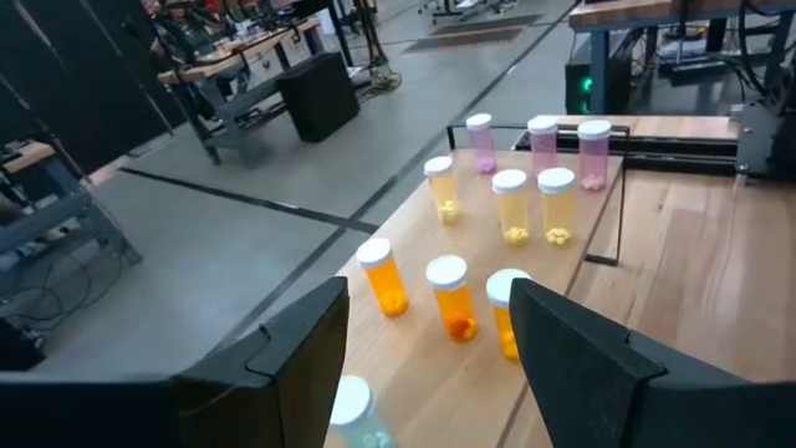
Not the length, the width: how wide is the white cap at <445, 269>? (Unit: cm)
2.5 cm

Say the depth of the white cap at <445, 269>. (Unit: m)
Around 0.254 m.

